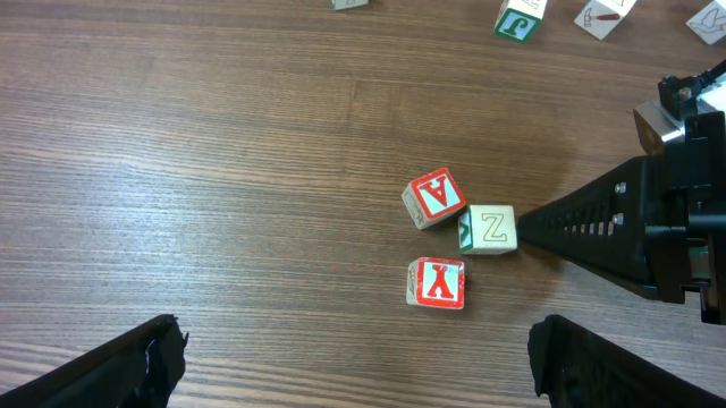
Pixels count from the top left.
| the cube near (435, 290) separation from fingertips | 5.5 in |
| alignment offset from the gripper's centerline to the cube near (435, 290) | 1.8 in to the right, 2.9 in down |
